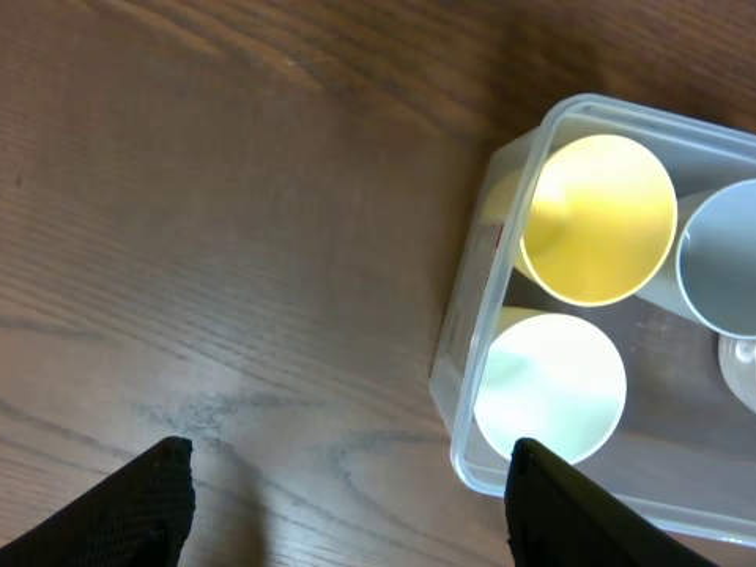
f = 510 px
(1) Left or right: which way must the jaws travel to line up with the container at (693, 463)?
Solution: Right
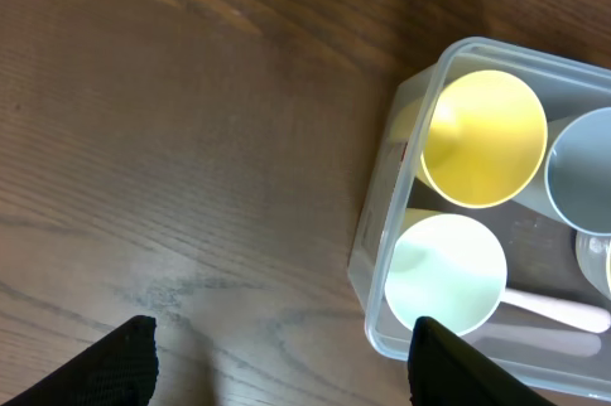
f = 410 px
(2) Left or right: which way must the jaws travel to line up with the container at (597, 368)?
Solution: Right
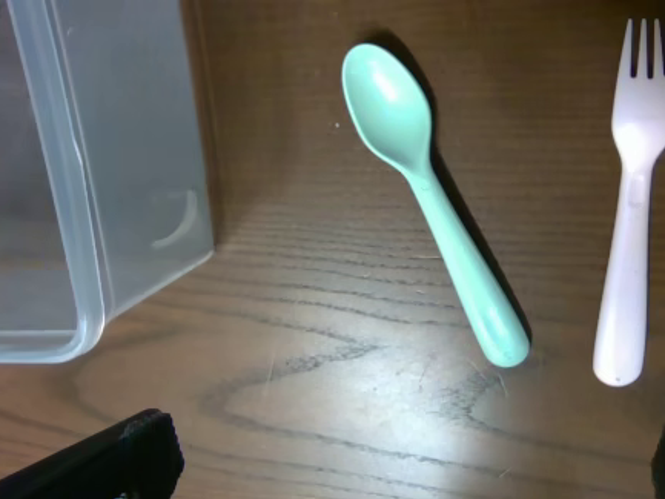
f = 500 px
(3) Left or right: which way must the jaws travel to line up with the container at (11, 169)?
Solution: Left
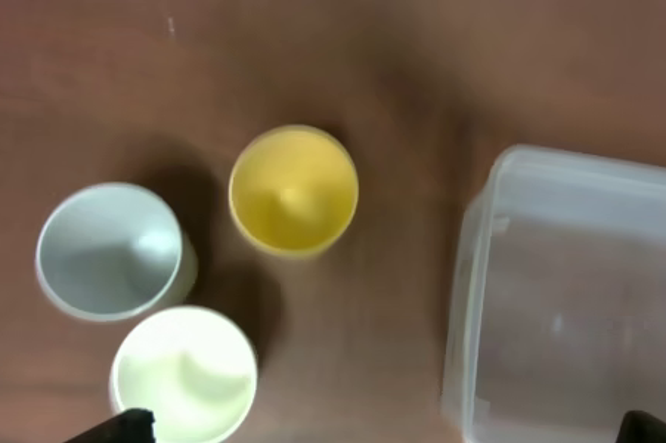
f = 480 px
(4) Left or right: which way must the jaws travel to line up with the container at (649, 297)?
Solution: Right
